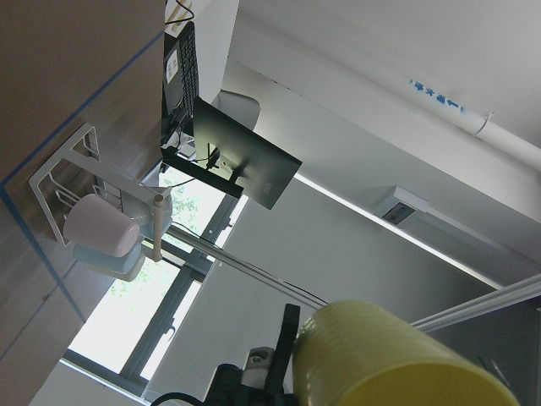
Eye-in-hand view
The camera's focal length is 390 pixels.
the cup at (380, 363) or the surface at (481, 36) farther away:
The surface at (481, 36).
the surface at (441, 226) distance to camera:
2.66 m.
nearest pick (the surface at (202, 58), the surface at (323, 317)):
The surface at (323, 317).
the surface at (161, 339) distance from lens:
2.52 m.
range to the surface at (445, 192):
2.47 m.
